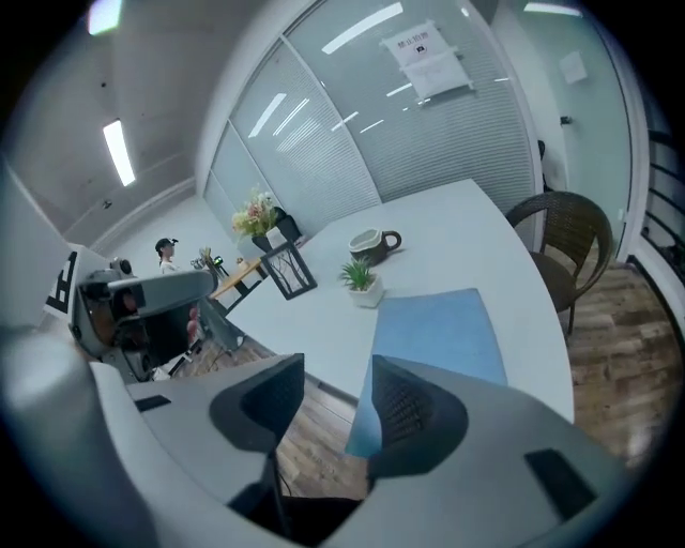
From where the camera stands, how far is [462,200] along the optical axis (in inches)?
18.04

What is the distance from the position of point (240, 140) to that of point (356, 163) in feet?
4.777

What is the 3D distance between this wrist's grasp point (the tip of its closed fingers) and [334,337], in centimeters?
17.7

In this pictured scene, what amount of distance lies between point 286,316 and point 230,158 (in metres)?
2.364

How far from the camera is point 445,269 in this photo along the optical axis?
26.8cm

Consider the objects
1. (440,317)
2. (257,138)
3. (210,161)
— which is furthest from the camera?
(210,161)

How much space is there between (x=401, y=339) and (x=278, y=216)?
1712 mm

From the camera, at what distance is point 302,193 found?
1456 millimetres

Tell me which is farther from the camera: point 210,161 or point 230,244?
point 230,244

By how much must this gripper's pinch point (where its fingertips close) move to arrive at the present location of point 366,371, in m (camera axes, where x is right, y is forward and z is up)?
(0.042, 0.088, -0.074)

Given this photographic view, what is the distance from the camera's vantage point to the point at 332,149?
3.436 ft

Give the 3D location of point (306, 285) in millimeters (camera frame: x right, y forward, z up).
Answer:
(-99, 467, -26)

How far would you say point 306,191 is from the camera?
1.421m

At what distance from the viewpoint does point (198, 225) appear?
8.459 ft

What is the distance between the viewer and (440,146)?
28.75 inches

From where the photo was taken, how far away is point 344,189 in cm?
124.1

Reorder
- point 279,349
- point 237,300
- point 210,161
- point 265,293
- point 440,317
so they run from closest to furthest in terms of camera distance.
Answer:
point 440,317 < point 279,349 < point 265,293 < point 210,161 < point 237,300

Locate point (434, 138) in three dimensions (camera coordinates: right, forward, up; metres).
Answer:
(0.565, 0.719, 0.833)

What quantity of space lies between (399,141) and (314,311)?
114.4cm

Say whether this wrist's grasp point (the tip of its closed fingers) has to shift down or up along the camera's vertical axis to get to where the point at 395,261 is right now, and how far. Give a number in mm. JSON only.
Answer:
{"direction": "up", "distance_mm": 88}

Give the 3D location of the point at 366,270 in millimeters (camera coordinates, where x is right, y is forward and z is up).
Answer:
(45, 273, 10)

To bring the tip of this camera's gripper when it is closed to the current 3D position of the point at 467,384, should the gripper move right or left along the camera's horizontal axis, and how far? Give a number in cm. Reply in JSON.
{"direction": "right", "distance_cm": 6.8}

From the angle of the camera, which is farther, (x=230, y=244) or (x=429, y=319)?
(x=230, y=244)

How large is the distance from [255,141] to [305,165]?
70.9 centimetres

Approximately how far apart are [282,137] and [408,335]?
173.1 centimetres

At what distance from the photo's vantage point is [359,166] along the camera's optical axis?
1.055 m

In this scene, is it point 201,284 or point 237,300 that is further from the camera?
point 237,300
